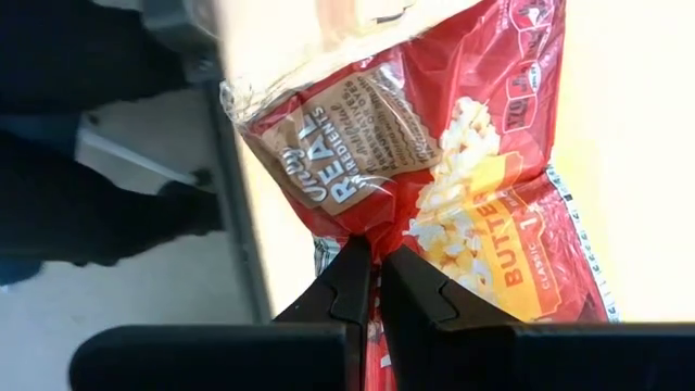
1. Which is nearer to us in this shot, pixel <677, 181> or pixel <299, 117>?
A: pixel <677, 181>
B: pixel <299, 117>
B
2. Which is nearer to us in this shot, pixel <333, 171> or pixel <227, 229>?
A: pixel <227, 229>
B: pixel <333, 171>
B
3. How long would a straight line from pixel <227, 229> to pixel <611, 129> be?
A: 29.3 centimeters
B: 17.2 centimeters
A
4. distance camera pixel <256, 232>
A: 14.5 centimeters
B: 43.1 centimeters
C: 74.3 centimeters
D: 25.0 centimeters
D
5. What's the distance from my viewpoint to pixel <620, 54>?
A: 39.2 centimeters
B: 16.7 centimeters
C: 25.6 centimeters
C
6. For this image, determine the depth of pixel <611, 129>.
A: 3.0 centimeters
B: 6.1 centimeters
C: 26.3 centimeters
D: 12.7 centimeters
C
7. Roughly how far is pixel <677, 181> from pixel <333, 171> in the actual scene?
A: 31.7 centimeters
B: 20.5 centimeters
A
